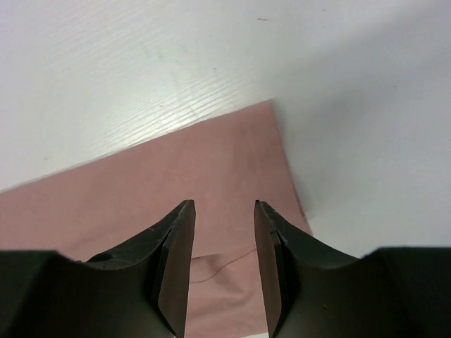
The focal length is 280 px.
* **the cloth near (224, 162) camera depth:** 10 inches
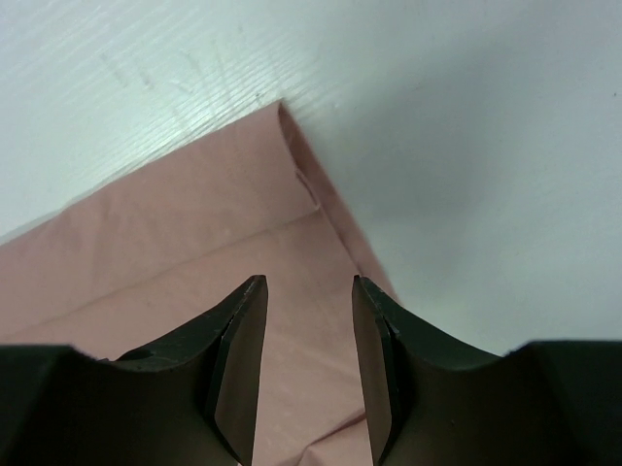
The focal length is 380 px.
* **the cloth near (238, 204) camera depth:** 7 inches
